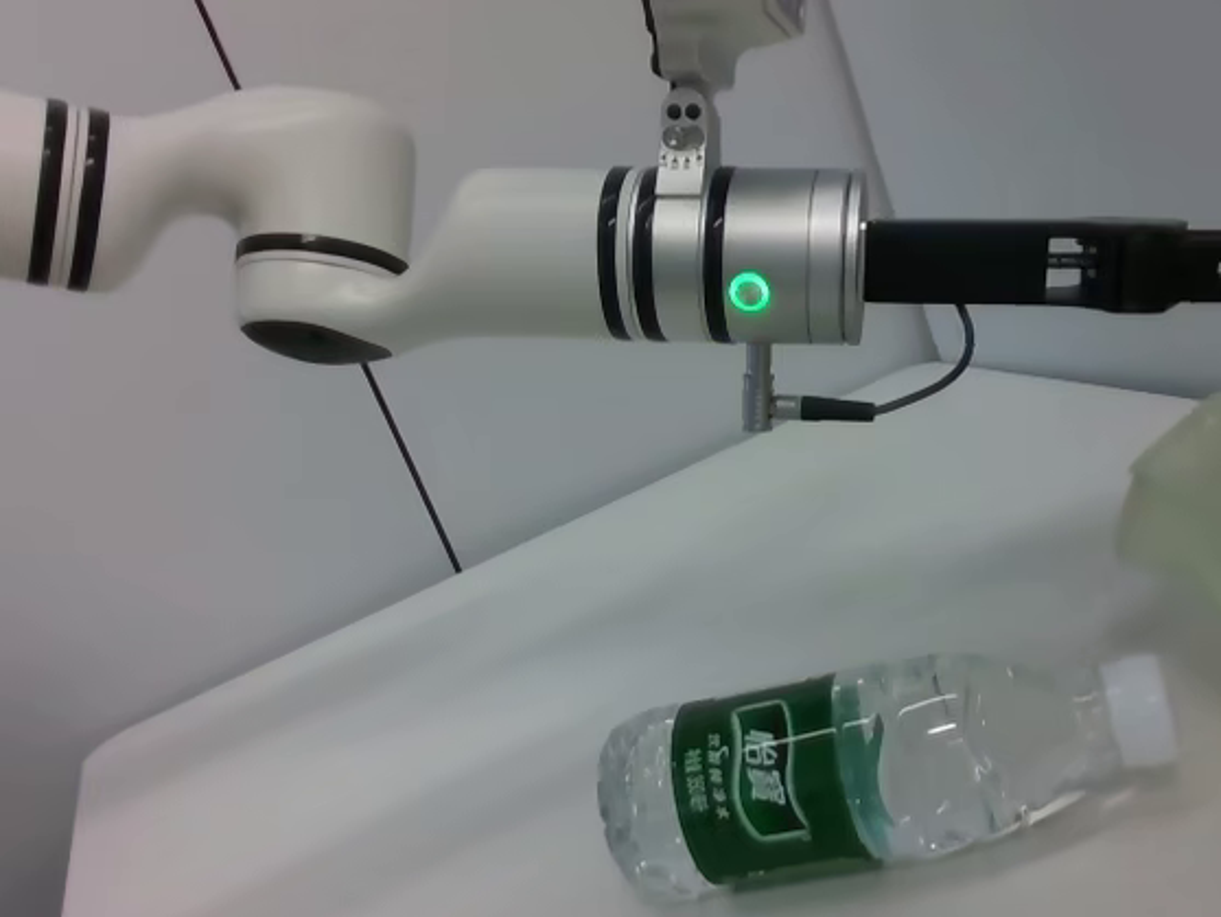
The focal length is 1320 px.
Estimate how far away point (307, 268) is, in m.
0.438
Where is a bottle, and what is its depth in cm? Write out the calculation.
Pixel: (876, 771)
Edges: (603, 813), (1170, 715)
Apparent size = √((1170 - 603)² + (813 - 715)²) = 575 px
True size ≈ 17.6 cm
Distance from the camera = focal length × true size / apparent size = 1320 × 17.6 / 575 = 40.4 cm
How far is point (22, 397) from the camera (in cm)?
74.6
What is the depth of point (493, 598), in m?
0.783
